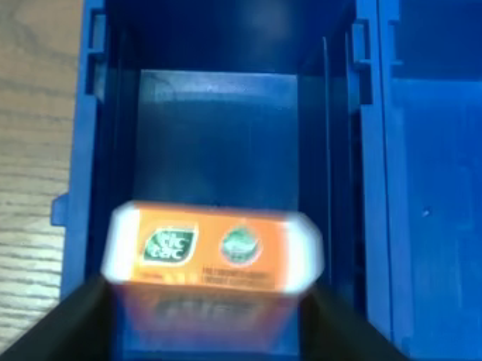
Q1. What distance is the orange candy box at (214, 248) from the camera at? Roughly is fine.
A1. Roughly 3 in from the viewpoint.

